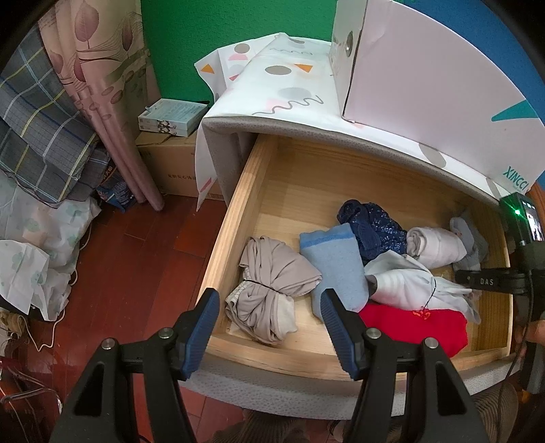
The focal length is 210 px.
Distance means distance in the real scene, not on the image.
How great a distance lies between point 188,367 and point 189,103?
2.232 feet

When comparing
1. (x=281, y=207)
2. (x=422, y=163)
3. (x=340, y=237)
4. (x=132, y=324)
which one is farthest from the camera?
(x=132, y=324)

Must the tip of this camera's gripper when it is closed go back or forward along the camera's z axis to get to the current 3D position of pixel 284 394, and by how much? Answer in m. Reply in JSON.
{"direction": "back", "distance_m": 0.038}

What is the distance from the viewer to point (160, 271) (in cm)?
57.5

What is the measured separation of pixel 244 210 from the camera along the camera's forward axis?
0.651 ft

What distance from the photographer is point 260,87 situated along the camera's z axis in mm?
175

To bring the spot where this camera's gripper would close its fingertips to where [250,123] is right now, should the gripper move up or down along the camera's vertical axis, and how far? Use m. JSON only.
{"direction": "up", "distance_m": 0.126}

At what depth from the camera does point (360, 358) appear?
6.3 centimetres

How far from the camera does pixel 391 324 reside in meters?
0.169

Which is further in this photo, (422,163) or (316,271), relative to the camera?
(316,271)

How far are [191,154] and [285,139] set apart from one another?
11.73 inches

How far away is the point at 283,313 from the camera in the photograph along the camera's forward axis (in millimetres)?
174

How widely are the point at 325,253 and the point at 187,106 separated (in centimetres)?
58.6

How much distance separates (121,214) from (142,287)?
324mm

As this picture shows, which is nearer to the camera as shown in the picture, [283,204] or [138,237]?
[283,204]

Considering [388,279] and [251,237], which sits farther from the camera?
[251,237]

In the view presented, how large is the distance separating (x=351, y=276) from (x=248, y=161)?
0.165 metres

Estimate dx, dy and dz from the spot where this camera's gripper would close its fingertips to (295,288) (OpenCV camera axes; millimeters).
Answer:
(25, 17, 63)

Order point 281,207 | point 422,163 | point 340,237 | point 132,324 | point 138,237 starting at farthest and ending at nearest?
point 138,237
point 132,324
point 281,207
point 340,237
point 422,163

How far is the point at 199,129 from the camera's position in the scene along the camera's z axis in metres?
0.176

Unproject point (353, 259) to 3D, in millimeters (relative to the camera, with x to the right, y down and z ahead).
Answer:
(90, 26, 210)

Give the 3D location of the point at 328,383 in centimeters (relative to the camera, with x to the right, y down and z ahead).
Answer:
(4.2, 10.5, 11.6)

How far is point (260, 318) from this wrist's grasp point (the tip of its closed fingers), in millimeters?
62

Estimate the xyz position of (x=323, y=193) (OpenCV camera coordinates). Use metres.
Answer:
(0.079, -0.059, 0.291)

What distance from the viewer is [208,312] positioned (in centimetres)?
9.4

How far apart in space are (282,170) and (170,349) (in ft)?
0.941

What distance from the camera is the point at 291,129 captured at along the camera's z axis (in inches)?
5.90
